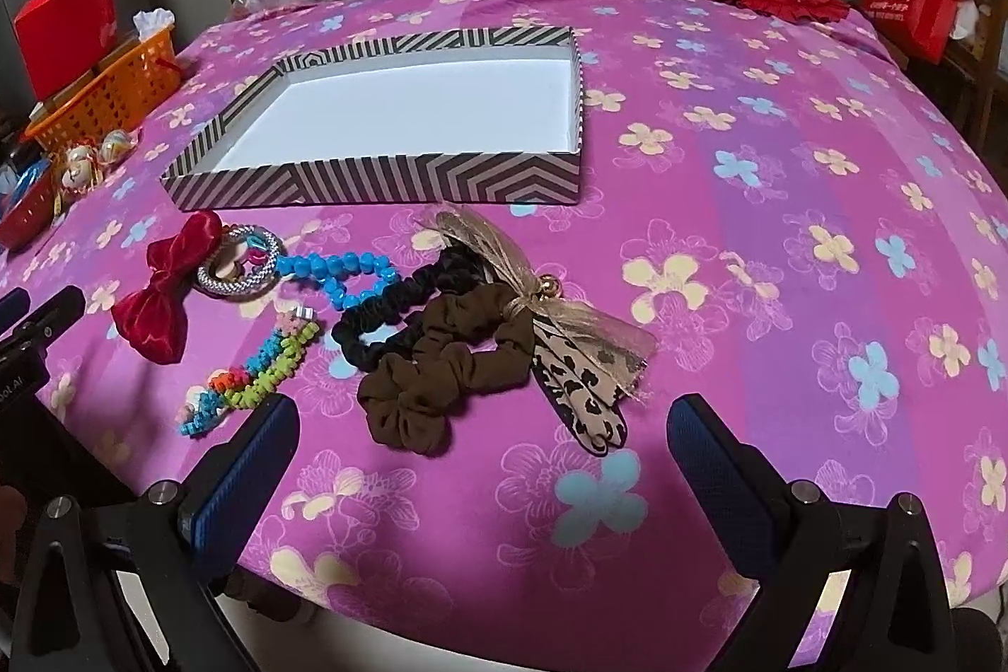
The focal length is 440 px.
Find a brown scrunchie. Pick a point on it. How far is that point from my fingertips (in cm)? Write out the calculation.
Where the fingertips would meet: at (480, 394), depth: about 12.9 cm
Brown scrunchie: at (408, 398), depth: about 16.5 cm
Ahead = object depth - fingertip depth = 16.5 - 12.9 = 3.6 cm
Right of the fingertips: about -2.8 cm
Down from the fingertips: about 1.2 cm
Total distance = sqrt(ahead^2 + right^2 + down^2) = sqrt(3.6^2 + (-2.8)^2 + 1.2^2) = 4.7 cm
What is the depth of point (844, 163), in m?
0.253
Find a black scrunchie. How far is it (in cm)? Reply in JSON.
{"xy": [455, 274], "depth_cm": 20.8}
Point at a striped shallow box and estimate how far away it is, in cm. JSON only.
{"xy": [474, 175], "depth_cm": 24.1}
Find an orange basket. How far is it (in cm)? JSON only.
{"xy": [145, 76], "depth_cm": 51.1}
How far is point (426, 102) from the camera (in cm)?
35.7
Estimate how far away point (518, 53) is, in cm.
38.7
